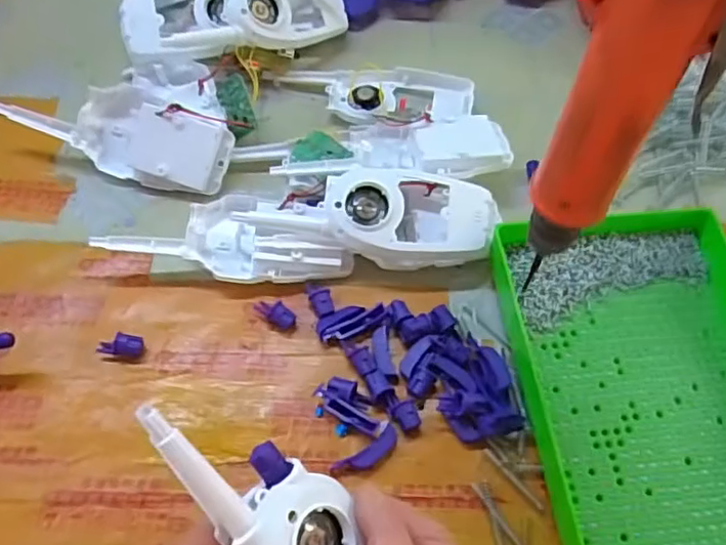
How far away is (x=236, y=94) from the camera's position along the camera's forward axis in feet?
1.515

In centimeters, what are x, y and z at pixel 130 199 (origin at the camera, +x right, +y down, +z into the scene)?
(-16.9, -5.3, 46.3)

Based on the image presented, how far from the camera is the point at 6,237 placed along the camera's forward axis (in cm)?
44.0

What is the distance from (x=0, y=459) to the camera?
0.360m

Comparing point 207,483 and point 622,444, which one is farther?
point 622,444

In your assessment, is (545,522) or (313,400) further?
(313,400)

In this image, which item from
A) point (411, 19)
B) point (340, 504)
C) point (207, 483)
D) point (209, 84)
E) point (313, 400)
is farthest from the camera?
point (411, 19)

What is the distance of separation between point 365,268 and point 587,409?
164 millimetres

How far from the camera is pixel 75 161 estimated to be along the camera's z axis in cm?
47.4

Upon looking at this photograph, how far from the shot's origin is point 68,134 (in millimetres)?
456

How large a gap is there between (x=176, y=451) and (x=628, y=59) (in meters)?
0.209

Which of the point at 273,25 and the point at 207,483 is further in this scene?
the point at 273,25

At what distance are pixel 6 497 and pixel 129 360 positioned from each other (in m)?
0.097

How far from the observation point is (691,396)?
14.84 inches

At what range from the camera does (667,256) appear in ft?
1.378

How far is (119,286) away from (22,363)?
0.074 metres

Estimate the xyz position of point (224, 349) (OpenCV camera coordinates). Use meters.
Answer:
(-0.086, 0.048, 0.396)

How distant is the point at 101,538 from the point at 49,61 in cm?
39.0

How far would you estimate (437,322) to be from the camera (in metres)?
0.397

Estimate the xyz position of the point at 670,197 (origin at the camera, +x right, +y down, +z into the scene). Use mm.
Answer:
(227, -56, 471)

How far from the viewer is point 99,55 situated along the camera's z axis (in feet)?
1.752

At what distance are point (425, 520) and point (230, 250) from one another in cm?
23.0

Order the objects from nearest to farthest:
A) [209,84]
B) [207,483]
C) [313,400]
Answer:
[207,483] < [313,400] < [209,84]
